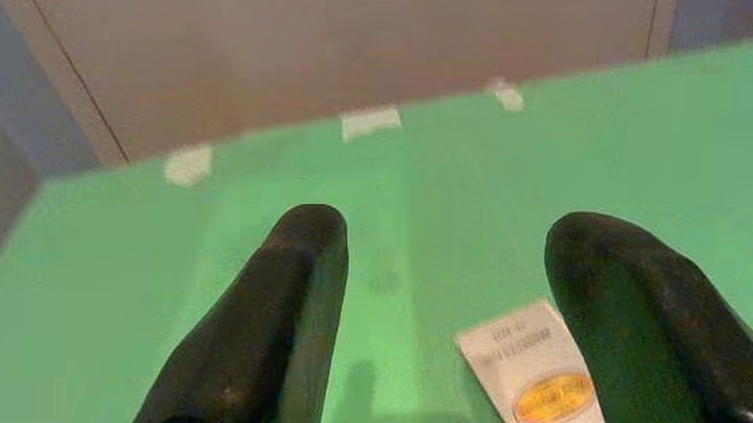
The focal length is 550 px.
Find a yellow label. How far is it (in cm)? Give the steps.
Location: (557, 397)
Endpoints: (547, 379), (559, 420)
Span in the image = sqrt((559 - 547)^2 + (420 - 379)^2) = 43 px
Real span ≈ 1.9 cm
Distance = focal length * real span / span in the image = 550 * 1.9 / 43 = 24.3 cm
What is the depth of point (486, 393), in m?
0.266
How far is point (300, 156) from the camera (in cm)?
43.3
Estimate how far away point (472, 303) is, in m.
0.305
